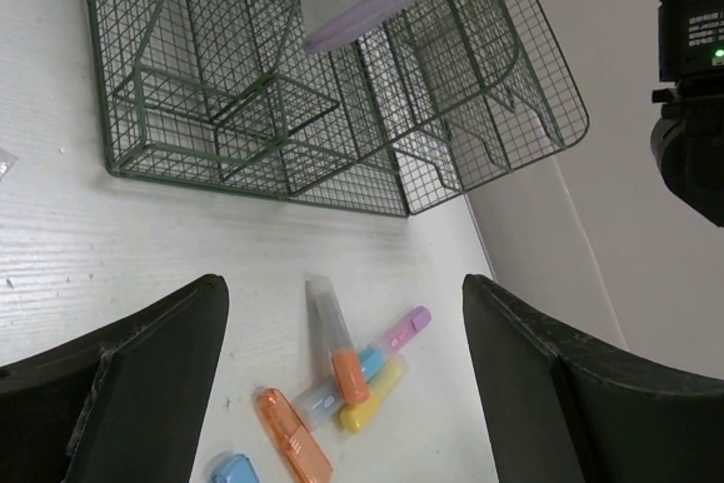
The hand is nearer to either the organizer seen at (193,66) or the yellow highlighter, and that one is the yellow highlighter.
